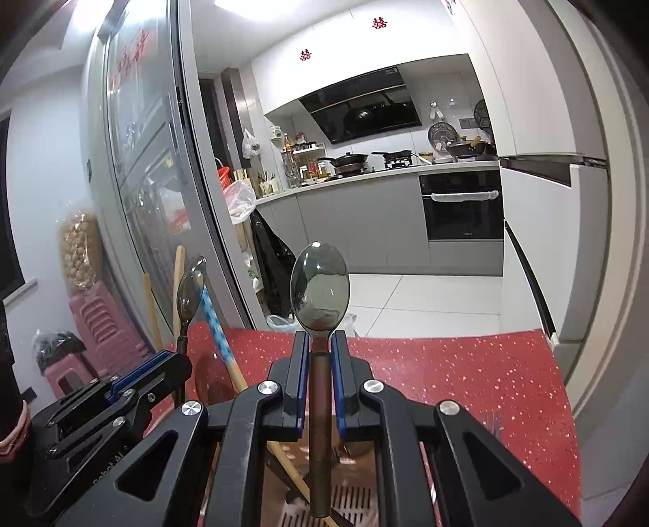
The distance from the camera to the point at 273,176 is 220 centimetres.
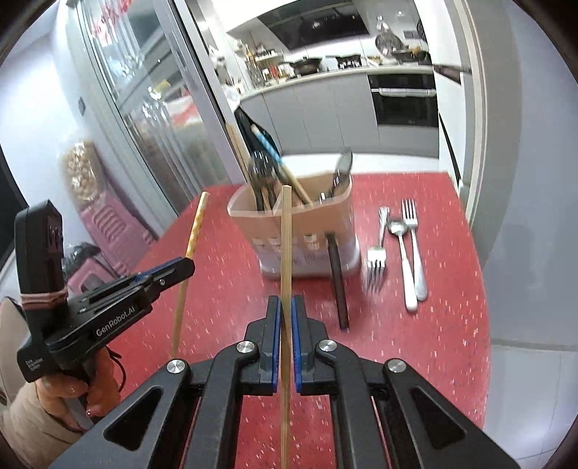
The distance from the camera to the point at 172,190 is 106 centimetres.
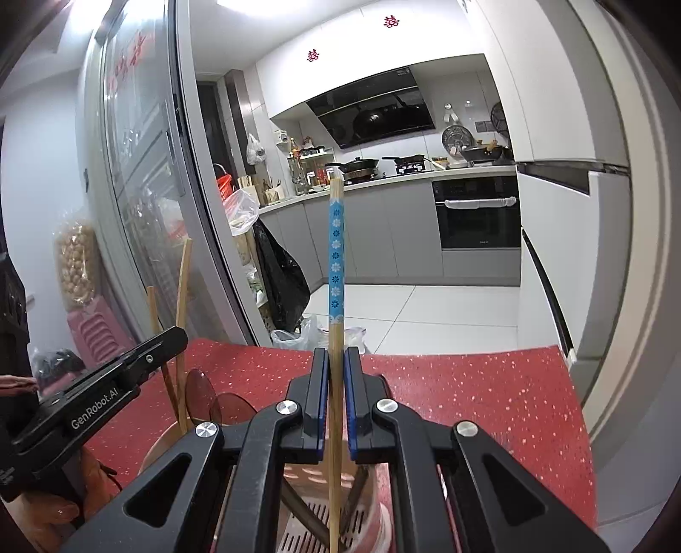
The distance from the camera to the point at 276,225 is 196 centimetres.
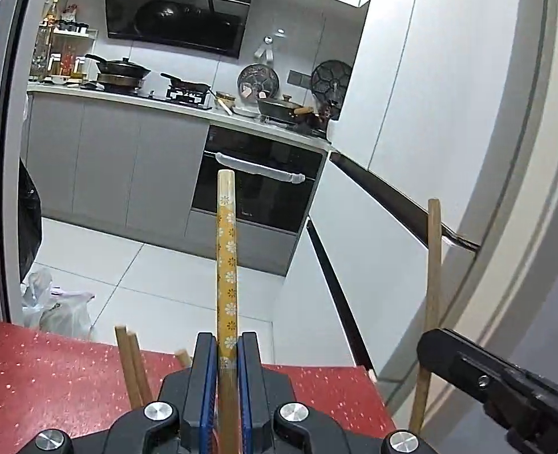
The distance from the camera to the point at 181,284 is 162 centimetres.
